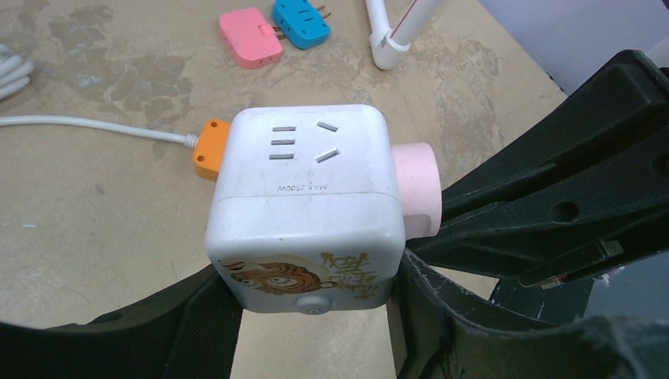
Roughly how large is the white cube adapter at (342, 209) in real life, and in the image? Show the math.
Real size ≈ 7.5 cm
Edge pixels: (211, 209), (439, 209)
Size in pixels = 439 - 211 = 228 px
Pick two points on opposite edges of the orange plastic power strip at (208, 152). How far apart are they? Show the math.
Real size ≈ 5.5 cm
Edge pixels: (202, 177), (217, 119)
Size in pixels = √((217 - 202)² + (177 - 119)²) = 60 px
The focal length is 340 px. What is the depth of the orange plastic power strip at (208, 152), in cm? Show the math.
Distance = focal length × real size / size in pixels = 340 × 5.5 / 60 = 31.2 cm
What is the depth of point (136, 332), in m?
0.063
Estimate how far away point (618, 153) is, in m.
0.128
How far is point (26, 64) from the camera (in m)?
0.273
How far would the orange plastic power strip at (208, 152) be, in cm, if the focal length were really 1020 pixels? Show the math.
Distance = focal length × real size / size in pixels = 1020 × 5.5 / 60 = 93.5 cm
